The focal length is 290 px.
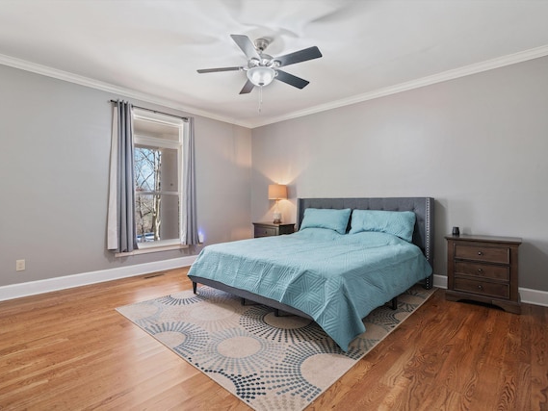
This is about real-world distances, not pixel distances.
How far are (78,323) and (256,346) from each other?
1.68 metres

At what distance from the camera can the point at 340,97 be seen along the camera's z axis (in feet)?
14.7

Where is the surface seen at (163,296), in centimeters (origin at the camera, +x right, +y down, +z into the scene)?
(-127, 104, 331)

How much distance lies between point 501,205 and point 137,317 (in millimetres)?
4003

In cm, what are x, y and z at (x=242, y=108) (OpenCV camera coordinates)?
(-55, -166, 497)

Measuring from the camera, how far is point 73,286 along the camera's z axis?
3.69 m

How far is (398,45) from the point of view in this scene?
297cm

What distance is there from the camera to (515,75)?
323cm

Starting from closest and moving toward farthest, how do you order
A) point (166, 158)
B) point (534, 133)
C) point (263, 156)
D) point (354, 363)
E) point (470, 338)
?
point (354, 363), point (470, 338), point (534, 133), point (166, 158), point (263, 156)

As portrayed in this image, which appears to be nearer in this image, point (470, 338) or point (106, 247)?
point (470, 338)

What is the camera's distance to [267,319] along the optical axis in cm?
269

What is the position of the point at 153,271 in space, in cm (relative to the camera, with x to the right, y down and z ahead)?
(-187, 103, 449)

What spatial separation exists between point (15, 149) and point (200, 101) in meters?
2.45

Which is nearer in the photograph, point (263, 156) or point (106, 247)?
point (106, 247)

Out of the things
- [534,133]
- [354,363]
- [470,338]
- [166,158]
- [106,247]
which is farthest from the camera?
[166,158]

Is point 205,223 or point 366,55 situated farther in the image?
point 205,223

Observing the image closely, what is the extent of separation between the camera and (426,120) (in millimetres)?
3803

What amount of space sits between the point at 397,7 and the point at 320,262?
2192 mm

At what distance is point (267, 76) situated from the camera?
2.84 m

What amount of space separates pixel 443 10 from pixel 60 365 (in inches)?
155

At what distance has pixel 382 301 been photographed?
2575 millimetres

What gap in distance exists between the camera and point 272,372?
1.85 metres

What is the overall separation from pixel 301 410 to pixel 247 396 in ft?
1.02
